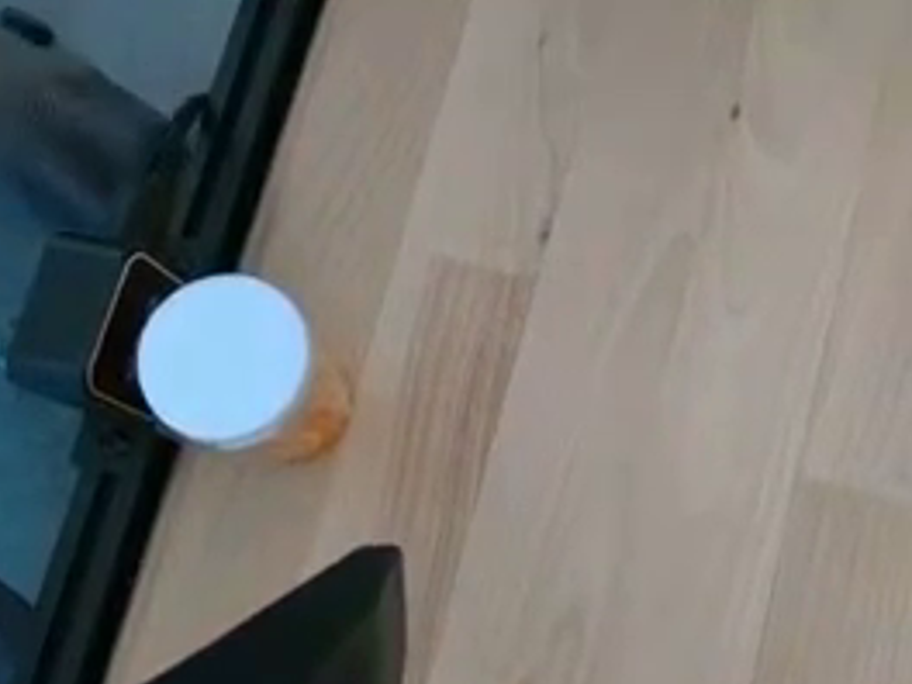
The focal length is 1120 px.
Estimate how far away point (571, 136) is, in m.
0.38
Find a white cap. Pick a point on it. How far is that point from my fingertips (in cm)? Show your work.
Where the fingertips would meet: pixel (689, 586), depth ~ 10.9 cm
White cap: pixel (222, 357), depth ~ 29.4 cm
Forward = object depth - fingertip depth = 29.4 - 10.9 = 18.5 cm
Right of the fingertips ~ -10.5 cm
Down from the fingertips ~ -2.9 cm
Total distance = sqrt(forward**2 + right**2 + down**2) = sqrt(18.5**2 + (-10.5)**2 + (-2.9)**2) = 21.5 cm
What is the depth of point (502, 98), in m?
0.38
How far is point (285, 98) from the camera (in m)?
0.39
